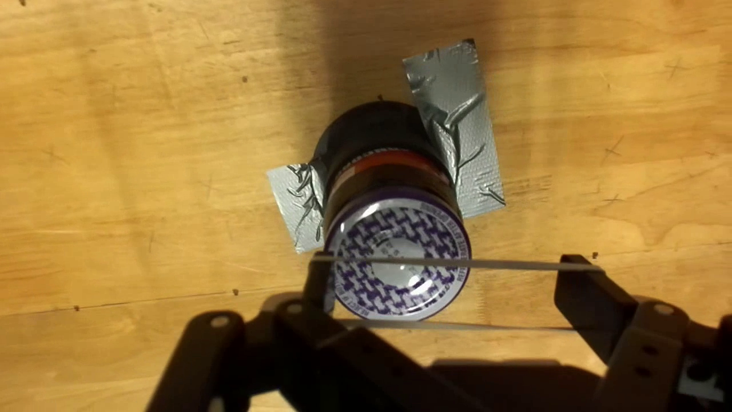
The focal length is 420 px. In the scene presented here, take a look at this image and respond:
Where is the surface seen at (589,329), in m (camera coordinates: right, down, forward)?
(0.073, 0.040, 0.138)

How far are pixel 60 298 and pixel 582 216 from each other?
0.434 m

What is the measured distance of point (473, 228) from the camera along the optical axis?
1.098ft

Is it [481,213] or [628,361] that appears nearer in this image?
[628,361]

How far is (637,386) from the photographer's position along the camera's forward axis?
8.0cm

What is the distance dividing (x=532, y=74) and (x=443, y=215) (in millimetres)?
166

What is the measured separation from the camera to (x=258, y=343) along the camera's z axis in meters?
0.110

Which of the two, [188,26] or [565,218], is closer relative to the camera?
[188,26]

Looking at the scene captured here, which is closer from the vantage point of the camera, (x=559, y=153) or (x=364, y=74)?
(x=364, y=74)

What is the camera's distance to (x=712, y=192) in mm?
324

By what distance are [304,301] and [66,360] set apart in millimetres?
377

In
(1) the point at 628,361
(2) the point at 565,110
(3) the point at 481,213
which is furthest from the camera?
(3) the point at 481,213

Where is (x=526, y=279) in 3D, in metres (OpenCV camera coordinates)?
(0.134, 0.060, 0.353)

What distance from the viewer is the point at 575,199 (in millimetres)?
326

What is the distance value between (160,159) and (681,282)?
0.431m

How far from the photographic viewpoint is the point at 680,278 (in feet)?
1.158

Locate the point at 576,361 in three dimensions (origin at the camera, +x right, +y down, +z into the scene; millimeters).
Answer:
(192, 141, 386)

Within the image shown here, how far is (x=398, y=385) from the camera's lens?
8.0 centimetres

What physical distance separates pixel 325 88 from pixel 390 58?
0.162 ft

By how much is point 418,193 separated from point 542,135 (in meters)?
0.168

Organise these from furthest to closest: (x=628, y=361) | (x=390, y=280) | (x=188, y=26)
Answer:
1. (x=188, y=26)
2. (x=390, y=280)
3. (x=628, y=361)

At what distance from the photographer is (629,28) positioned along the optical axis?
0.918 feet

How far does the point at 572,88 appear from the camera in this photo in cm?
29.5
